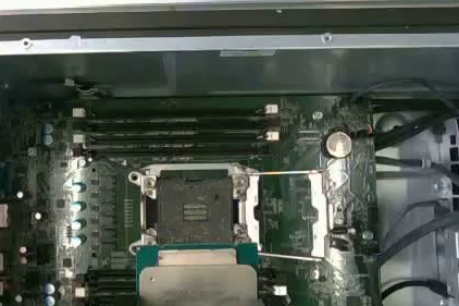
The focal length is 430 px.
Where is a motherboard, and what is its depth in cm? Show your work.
Pixel: (100, 178)
Opposite edges: (7, 226), (373, 224)
Apparent size = sqrt((373 - 7)^2 + (226 - 224)^2) = 366 px
Actual size ≈ 28.3 cm
Depth = focal length * actual size / apparent size = 430 * 28.3 / 366 = 33.2 cm
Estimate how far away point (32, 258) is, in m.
0.335
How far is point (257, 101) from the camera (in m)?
0.340
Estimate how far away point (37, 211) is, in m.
0.338
